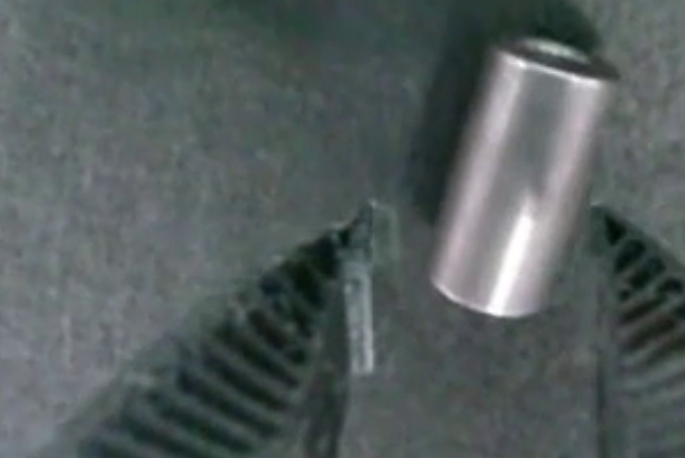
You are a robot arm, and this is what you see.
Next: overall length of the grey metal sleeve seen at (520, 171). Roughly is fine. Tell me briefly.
At its longest, the grey metal sleeve seen at (520, 171) measures roughly 4 cm.
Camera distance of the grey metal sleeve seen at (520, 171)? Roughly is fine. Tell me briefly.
Measured from the camera, the grey metal sleeve seen at (520, 171) is 13 cm away.
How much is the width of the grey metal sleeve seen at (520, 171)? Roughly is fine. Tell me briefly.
The breadth of the grey metal sleeve seen at (520, 171) is about 2 cm.
